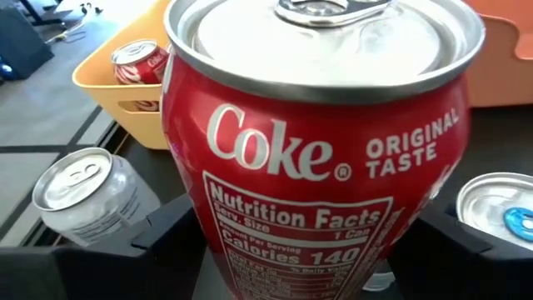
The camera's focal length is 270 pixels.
Operator: Robot, how far are your fingertips from the red can at <315, 100>? (in cm) Roughly is fine. Number only.
Robot: 7
Operator: Is 57 cm more than the distance from the fingertips to the orange bin at <93, 77>? Return a boolean.
Robot: true
